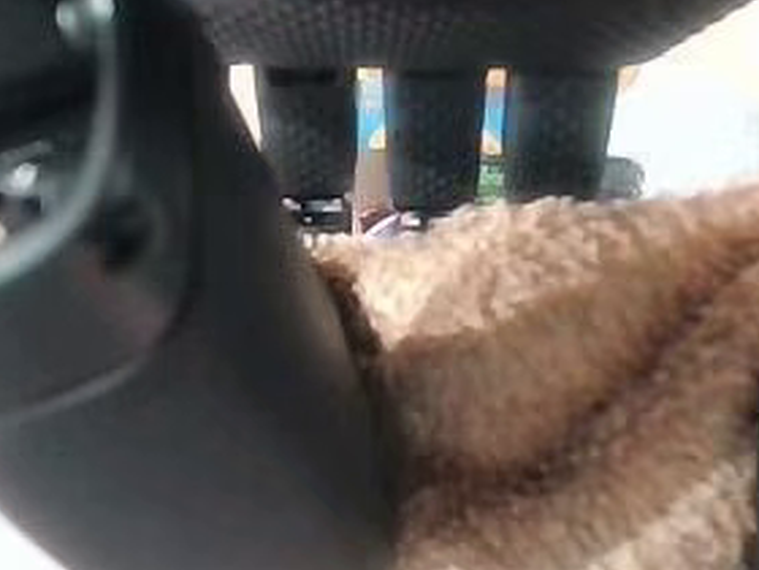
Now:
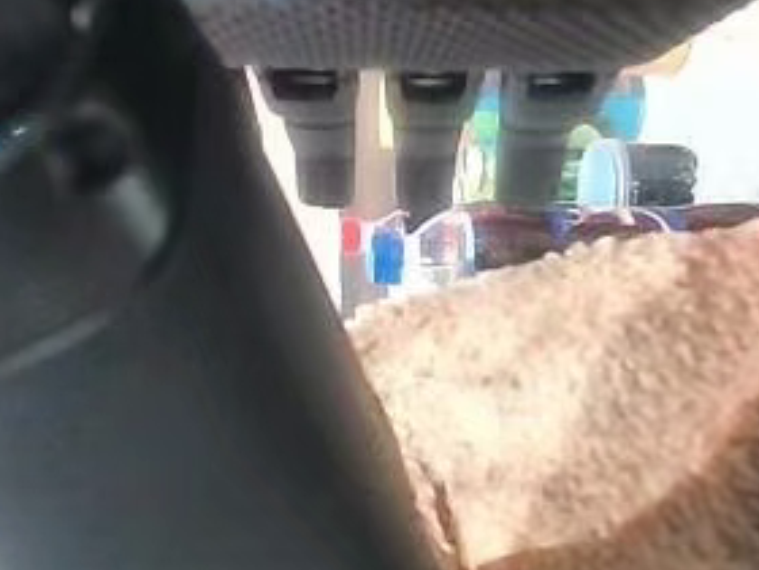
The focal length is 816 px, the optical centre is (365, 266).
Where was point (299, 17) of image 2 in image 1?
on the gripper
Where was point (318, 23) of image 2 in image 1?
on the gripper
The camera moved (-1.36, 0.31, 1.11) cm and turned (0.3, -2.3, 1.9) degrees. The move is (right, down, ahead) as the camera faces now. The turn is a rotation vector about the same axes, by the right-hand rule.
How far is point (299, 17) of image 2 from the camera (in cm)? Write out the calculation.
Same point in image 1: it moves with the camera, so can't triangulate
Depth by eye ≈ 7.6 cm
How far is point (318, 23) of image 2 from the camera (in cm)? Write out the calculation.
Same point in image 1: it moves with the camera, so can't triangulate
Depth by eye ≈ 7.8 cm
